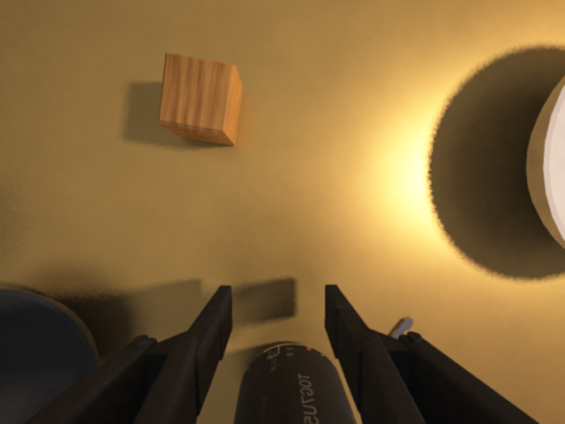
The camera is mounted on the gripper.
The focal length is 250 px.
At what distance from the camera does the bowl located at (39,353) appear, in m?
The bowl located at (39,353) is at a depth of 0.154 m.

How far away does the block located at (200,99) sit from the point where this was shot, in m?
The range from the camera to the block located at (200,99) is 0.118 m.

From the block located at (200,99), how far is the surface at (563,35), in m?
Straight-line distance, the block located at (200,99) to the surface at (563,35): 0.220 m.

The surface at (177,322) is how far from the camera, in m?
The estimated depth of the surface at (177,322) from the camera is 0.160 m.

How far is the surface at (177,322) to the bowl located at (39,353), in m?
The 3D distance between the surface at (177,322) and the bowl located at (39,353) comes to 0.084 m.

how far away is the surface at (350,403) from the camera in this shot
Report lengths in m.
The camera is separated from the surface at (350,403) by 0.168 m.

